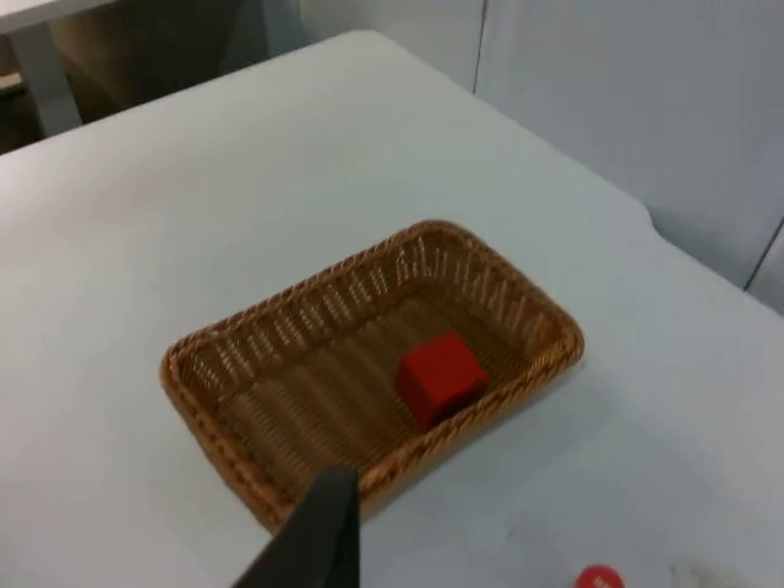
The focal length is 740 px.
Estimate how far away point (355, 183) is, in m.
0.811
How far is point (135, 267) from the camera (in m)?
0.710
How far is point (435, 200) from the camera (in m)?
0.799
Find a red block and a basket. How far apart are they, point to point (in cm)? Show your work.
Red block: at (442, 379), depth ≈ 55.8 cm
Basket: at (282, 388), depth ≈ 61.1 cm
Offset across the image ≈ 12.8 cm
Depth offset = 61.1 - 55.8 = 5.3 cm
Distance = sqrt(offset across the image^2 + depth offset^2) = sqrt(12.8^2 + 5.3^2) = 13.9 cm
